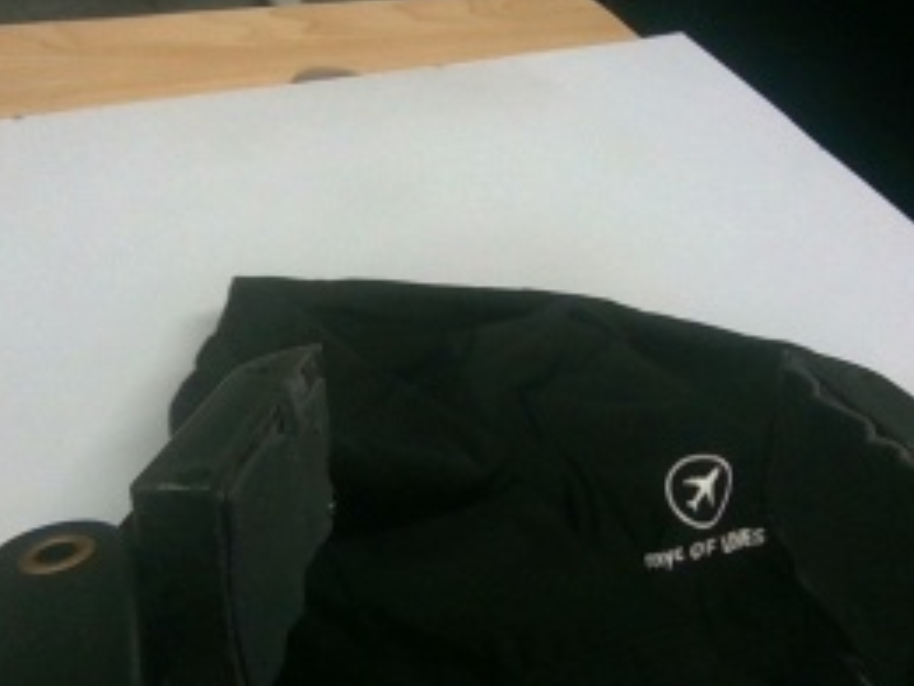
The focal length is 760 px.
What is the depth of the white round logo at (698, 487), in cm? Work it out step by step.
Actual size ≈ 2.4 cm
Opposite edges: (698, 456), (698, 526)
Size in pixels = 526 - 456 = 70 px
Depth = focal length * actual size / size in pixels = 760 * 2.4 / 70 = 26.1 cm
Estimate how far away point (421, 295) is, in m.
0.266
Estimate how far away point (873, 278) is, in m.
0.382
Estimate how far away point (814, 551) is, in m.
0.089
